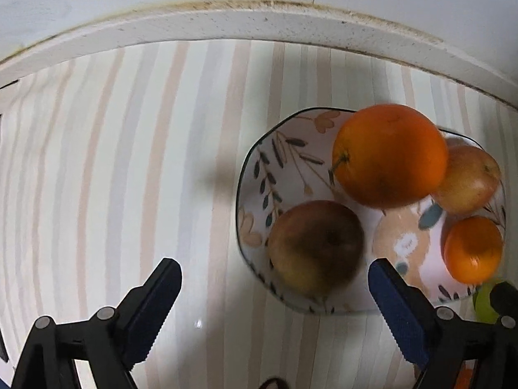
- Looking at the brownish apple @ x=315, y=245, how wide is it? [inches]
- Approx. 2.3in
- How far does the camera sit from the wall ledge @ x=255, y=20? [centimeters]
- Approx. 19.3cm
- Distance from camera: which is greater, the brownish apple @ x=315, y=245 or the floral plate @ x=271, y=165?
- The floral plate
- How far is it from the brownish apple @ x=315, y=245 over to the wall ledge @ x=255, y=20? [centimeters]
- Approx. 19.8cm
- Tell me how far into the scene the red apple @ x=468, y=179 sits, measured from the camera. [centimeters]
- Approx. 14.9cm
